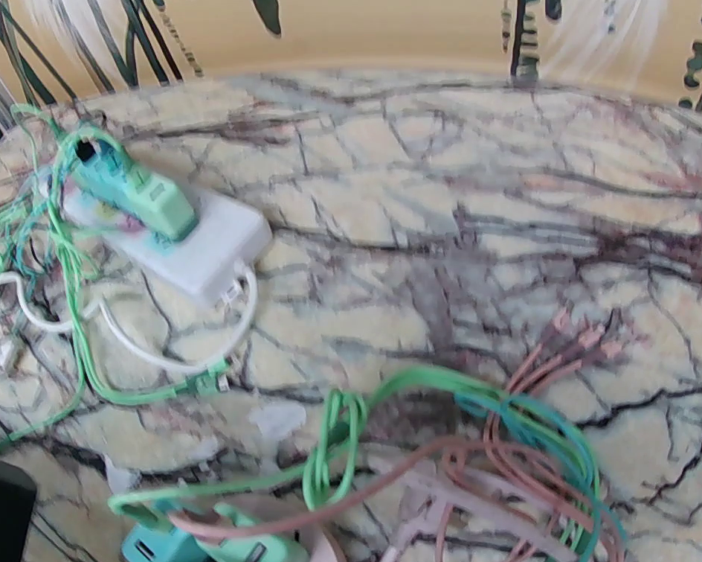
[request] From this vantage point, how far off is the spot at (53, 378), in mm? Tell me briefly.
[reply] Close to 341 mm.
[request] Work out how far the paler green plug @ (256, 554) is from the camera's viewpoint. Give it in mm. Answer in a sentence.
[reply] It's roughly 183 mm from the lens.
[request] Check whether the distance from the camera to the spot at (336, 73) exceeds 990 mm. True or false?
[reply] False
